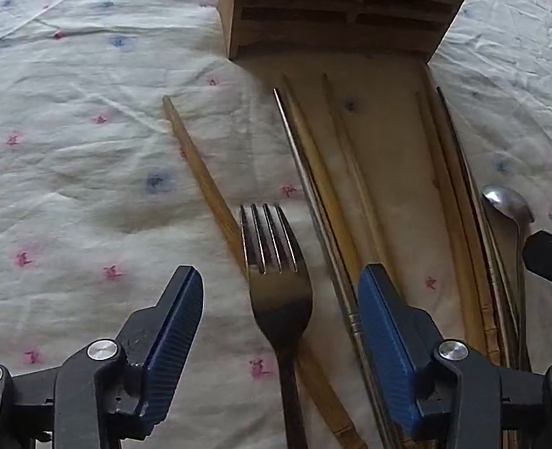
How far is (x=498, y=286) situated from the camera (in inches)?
6.75

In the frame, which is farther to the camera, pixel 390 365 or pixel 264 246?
pixel 264 246

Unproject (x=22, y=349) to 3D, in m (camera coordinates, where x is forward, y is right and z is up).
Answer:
(0.126, -0.094, -0.050)

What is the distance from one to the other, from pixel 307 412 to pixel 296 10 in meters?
0.19

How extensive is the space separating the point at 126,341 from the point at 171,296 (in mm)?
21

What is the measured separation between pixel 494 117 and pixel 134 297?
9.45 inches

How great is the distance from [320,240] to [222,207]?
4.3 centimetres

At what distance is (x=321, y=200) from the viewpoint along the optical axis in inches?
7.06

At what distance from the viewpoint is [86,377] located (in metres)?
0.07

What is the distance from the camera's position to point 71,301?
0.14 m

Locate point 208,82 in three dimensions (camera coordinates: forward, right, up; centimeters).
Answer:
(20.0, -3.6, 7.4)

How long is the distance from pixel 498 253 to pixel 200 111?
6.58 inches

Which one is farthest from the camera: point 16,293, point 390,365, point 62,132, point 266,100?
point 266,100

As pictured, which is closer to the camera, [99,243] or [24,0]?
[99,243]

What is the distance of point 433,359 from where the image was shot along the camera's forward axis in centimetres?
7.8

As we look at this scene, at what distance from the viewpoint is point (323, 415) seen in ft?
0.45

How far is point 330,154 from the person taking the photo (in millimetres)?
193

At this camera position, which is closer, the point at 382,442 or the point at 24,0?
the point at 382,442

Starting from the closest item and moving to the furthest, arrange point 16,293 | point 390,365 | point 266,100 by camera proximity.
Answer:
point 390,365 → point 16,293 → point 266,100

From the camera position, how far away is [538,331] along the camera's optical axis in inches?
6.66

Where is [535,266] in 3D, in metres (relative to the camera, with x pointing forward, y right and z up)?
(0.150, 0.113, -0.022)

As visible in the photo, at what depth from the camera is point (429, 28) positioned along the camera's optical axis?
0.22 m

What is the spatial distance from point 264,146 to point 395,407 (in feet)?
0.45
